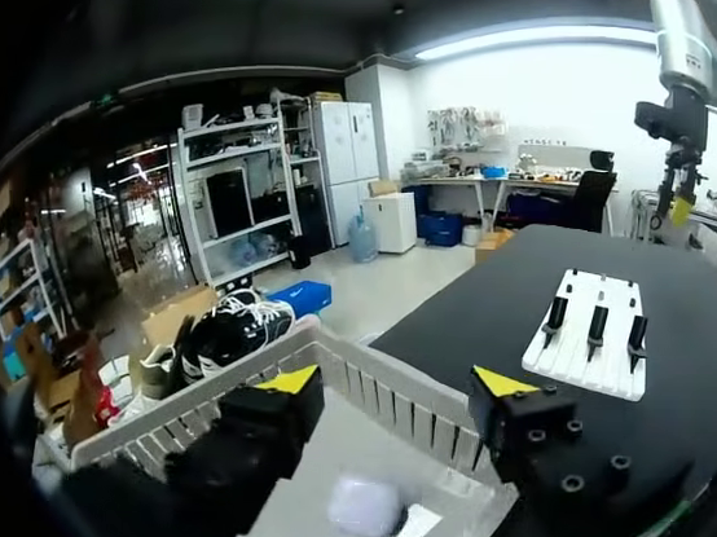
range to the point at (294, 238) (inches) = 118
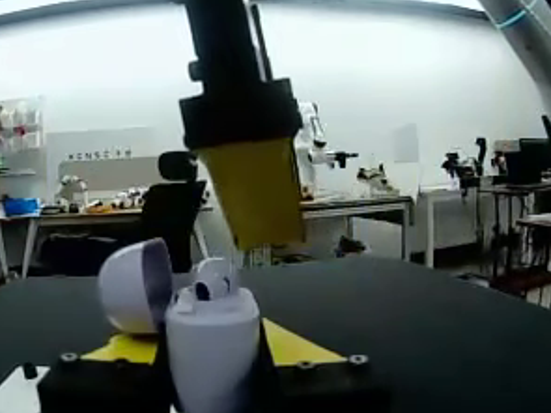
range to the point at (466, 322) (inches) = 14
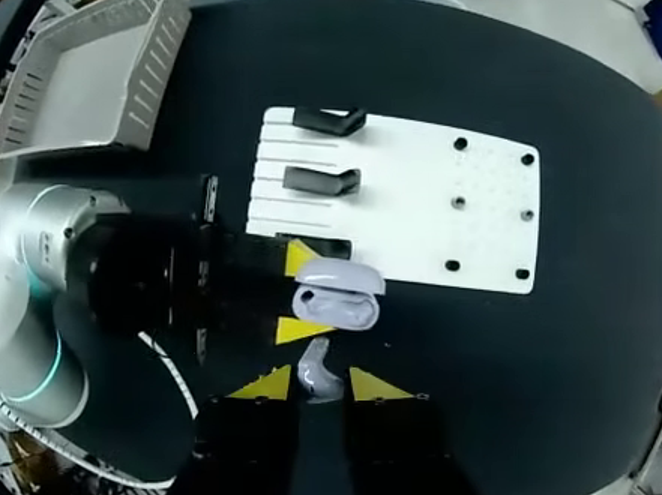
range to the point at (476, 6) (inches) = 41
